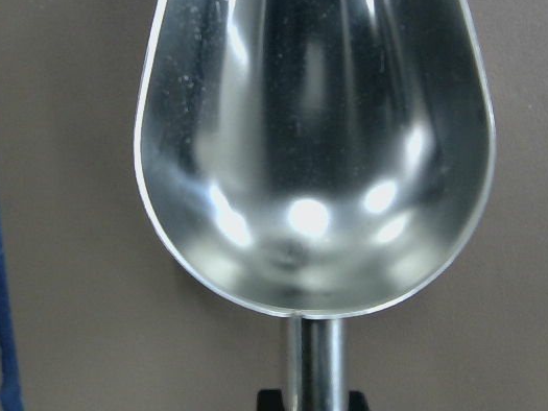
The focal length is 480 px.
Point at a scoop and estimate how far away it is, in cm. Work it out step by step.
Pixel: (314, 128)
Edge pixels: (135, 160), (492, 160)
Size in pixels = 492 - 135 = 357 px
Real size ≈ 11.3 cm
Distance = focal length · real size / size in pixels = 480 · 11.3 / 357 = 15.2 cm
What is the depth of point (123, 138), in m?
0.181
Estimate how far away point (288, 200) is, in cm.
15.5
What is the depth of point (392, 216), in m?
0.154
